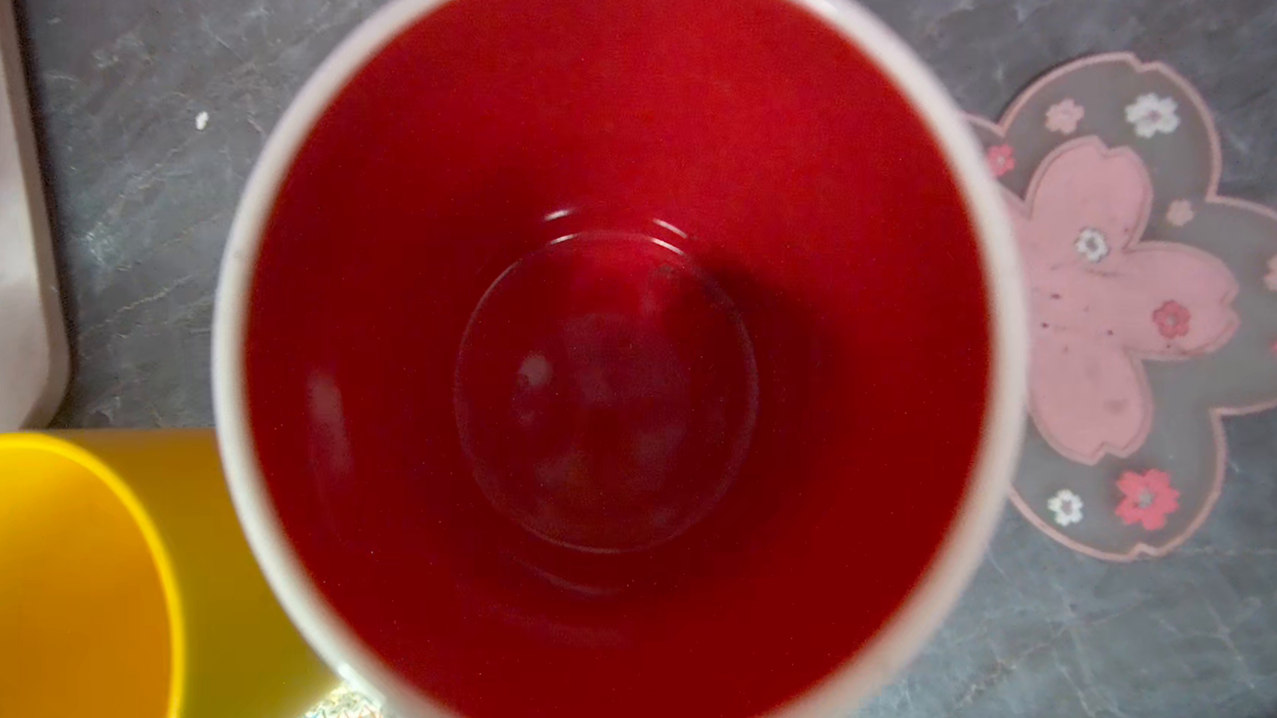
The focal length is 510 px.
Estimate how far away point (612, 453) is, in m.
0.124
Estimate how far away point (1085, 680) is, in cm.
15.9
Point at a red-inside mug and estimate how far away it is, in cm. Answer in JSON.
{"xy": [621, 309], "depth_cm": 12.7}
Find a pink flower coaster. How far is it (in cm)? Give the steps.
Location: (1166, 271)
Edge pixels: (1128, 54), (1181, 541)
Size in the image = sqrt((1181 - 1128)^2 + (541 - 54)^2) = 490 px
Actual size: about 15.3 cm
Distance from the camera = focal length * actual size / size in the image = 510 * 15.3 / 490 = 15.9 cm
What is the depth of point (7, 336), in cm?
22.0
